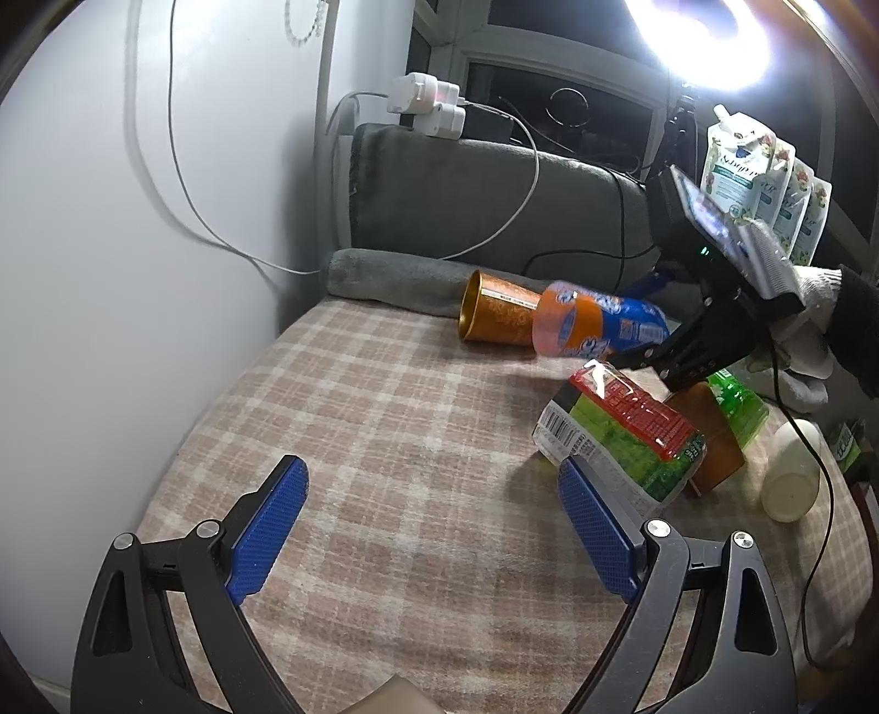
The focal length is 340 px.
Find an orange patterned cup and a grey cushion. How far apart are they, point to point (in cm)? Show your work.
Orange patterned cup: pixel (498, 316), depth ≈ 30.1 cm
Grey cushion: pixel (467, 204), depth ≈ 35.3 cm
Difference across the image ≈ 14.1 cm
Depth difference = 35.3 − 30.1 = 5.2 cm
Total distance = √(difference across the image² + depth difference²) = √(14.1² + 5.2²) = 15.0 cm
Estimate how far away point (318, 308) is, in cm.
36.4
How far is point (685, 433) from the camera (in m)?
0.149
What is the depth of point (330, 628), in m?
0.125
